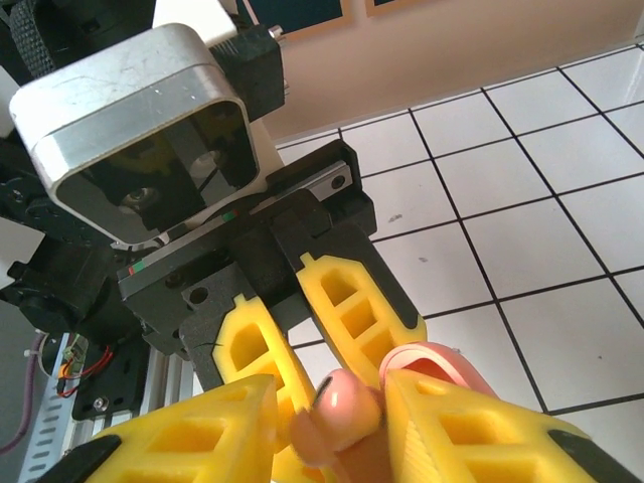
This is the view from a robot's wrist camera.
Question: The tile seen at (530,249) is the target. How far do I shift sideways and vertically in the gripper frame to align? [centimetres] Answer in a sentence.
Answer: The in-plane displacement from the gripper axis to the tile seen at (530,249) amounts to 20.0 cm to the right and 10.2 cm down.

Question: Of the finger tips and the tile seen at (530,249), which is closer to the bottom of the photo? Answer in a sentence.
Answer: The finger tips are nearer the bottom of the photo than the tile seen at (530,249).

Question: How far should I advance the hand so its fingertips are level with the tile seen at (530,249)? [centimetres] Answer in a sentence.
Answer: Ignoring sideways offset, the tile seen at (530,249) is ahead of the fingertips along the approach axis by 27.5 cm.

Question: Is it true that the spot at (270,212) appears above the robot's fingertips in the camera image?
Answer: Yes.

